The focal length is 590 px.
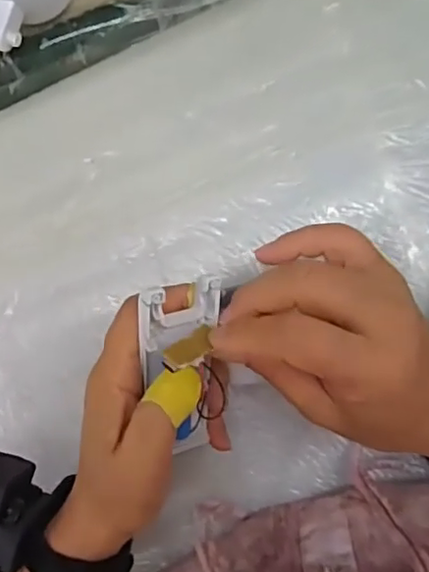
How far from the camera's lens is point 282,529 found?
34.2 cm

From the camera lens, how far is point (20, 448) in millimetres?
375

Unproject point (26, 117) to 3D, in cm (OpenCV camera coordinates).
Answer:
(-12.5, -11.1, 38.4)

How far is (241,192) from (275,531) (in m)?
0.206

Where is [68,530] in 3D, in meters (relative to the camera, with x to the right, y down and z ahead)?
(-0.075, 0.125, 0.289)

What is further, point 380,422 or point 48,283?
point 48,283

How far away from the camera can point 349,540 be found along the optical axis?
31.5 centimetres

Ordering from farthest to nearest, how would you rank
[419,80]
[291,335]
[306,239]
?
1. [419,80]
2. [306,239]
3. [291,335]

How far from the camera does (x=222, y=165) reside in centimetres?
38.4

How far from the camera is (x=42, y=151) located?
0.385 m

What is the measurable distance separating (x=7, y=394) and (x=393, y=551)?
249mm

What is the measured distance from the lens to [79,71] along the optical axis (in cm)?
38.5

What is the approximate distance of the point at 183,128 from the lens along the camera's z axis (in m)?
0.383

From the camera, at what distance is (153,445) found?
0.256 meters

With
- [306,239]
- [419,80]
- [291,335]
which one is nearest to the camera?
[291,335]

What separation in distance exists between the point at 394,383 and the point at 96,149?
0.241 m

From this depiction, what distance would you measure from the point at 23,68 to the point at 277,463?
31.2 centimetres

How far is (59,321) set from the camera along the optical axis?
385 millimetres

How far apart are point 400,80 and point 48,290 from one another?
9.87 inches

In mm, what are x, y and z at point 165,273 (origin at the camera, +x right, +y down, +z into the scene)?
(-33, -8, 380)

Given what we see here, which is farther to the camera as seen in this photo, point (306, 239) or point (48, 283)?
point (48, 283)

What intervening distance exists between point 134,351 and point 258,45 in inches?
8.36
